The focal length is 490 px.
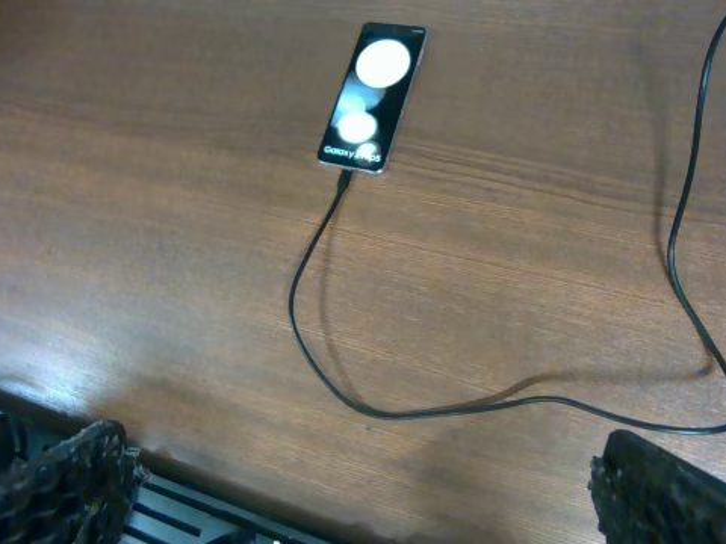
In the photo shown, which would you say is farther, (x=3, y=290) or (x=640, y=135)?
(x=3, y=290)

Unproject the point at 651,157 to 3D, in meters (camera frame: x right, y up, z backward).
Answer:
(0.251, 0.099, -0.421)

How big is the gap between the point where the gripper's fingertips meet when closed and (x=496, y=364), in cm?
33.3

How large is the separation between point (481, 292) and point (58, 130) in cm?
53.2

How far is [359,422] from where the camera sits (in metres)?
0.419

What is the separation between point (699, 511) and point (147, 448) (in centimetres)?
48.0

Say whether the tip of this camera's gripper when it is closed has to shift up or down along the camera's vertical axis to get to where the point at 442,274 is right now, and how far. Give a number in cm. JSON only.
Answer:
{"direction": "up", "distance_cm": 3.3}

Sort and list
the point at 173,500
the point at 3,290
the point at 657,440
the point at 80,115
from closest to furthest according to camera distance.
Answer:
the point at 657,440
the point at 173,500
the point at 3,290
the point at 80,115

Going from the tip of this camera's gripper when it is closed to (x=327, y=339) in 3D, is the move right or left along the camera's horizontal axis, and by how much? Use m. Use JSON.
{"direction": "left", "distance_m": 0.033}

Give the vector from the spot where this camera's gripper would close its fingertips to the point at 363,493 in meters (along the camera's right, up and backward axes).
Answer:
(0.000, -0.148, -0.309)

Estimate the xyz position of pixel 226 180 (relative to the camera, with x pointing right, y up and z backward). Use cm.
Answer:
(-14.3, 9.6, -51.5)

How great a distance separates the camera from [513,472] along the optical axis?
1.256 feet

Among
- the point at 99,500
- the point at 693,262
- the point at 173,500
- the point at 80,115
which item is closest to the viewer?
the point at 99,500

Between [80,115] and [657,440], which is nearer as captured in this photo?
[657,440]

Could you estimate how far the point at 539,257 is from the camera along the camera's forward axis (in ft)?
1.381

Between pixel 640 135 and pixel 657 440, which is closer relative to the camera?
pixel 657 440

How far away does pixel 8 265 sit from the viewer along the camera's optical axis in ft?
1.813

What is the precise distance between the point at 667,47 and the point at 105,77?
613 mm

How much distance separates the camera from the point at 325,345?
0.444 meters

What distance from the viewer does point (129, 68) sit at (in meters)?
0.590

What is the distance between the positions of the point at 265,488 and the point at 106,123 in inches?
17.63

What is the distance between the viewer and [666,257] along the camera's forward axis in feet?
1.303

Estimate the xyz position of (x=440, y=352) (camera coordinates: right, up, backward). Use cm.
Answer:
(6.7, -6.9, -41.9)

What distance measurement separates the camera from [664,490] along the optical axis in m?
0.074

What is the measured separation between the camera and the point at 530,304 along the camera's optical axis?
16.24 inches

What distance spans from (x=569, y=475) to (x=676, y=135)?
30.3 centimetres

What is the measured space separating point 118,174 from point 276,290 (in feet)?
0.799
